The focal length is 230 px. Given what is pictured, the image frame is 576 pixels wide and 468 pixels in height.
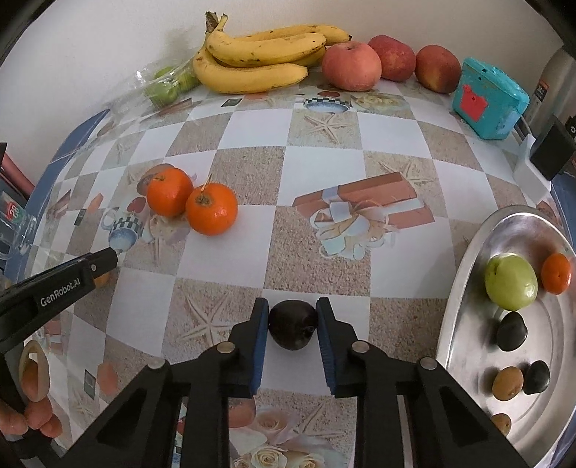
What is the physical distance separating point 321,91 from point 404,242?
206 mm

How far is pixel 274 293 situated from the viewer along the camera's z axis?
0.14 m

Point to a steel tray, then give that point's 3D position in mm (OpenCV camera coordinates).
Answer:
[462, 288], at (92, 27, 93)

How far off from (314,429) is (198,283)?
4.80 inches

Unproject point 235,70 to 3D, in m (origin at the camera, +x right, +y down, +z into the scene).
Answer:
(-0.066, -0.209, 0.231)

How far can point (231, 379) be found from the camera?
0.06 m

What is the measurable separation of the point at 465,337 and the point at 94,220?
0.36m

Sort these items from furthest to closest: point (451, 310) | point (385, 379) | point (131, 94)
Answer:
point (131, 94) > point (451, 310) > point (385, 379)

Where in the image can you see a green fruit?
(510, 280)

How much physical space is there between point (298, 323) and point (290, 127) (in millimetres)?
176

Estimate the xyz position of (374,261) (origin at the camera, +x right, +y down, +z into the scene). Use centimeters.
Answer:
(5.6, 1.7, 13.8)

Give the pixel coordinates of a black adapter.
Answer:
(553,146)

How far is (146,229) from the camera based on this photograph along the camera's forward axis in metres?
0.17

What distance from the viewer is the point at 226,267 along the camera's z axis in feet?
0.49

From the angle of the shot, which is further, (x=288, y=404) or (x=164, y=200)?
(x=164, y=200)

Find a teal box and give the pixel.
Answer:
(488,98)

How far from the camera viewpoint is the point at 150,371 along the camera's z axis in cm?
5.9

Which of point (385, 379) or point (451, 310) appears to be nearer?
point (385, 379)

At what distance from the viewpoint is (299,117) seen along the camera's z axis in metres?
0.21

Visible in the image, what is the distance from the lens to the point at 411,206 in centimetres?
15.2

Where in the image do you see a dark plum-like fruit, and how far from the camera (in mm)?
(292, 325), 108 mm

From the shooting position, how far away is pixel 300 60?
22.9 centimetres
